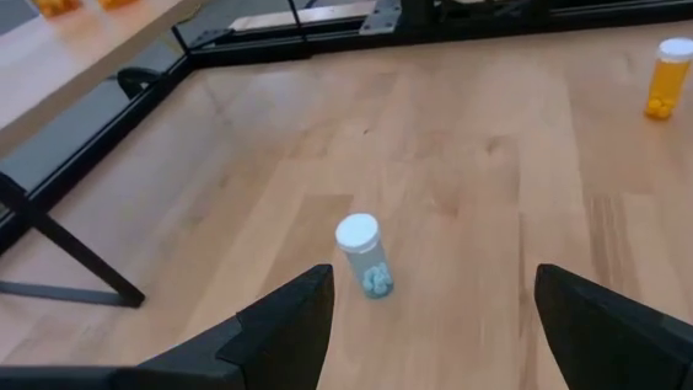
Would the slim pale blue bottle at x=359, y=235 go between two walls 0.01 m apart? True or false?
false
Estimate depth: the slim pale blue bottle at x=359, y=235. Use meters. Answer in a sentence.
The slim pale blue bottle at x=359, y=235 sits about 0.236 m away.
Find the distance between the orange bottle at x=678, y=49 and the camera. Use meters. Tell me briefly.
Roughly 0.304 m from the viewpoint.
